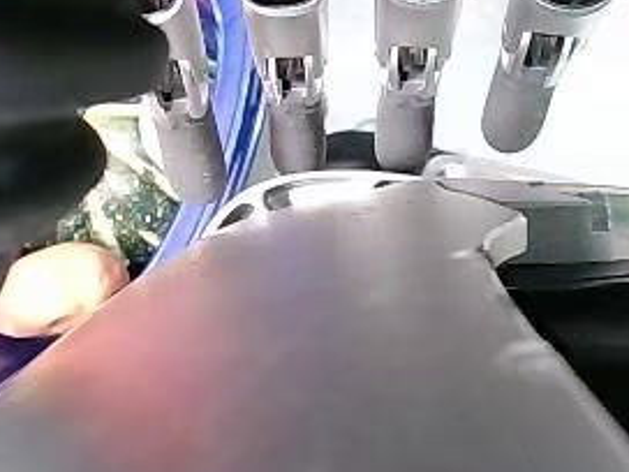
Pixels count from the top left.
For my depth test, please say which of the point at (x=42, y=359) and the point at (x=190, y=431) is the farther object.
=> the point at (x=42, y=359)
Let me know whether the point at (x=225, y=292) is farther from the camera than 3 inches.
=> yes
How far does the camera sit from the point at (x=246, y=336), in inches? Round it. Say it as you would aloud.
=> four inches
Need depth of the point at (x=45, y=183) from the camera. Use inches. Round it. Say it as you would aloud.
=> three inches
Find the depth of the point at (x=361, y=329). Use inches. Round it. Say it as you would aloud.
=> four inches
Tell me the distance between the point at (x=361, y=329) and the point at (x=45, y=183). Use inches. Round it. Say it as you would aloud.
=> two inches
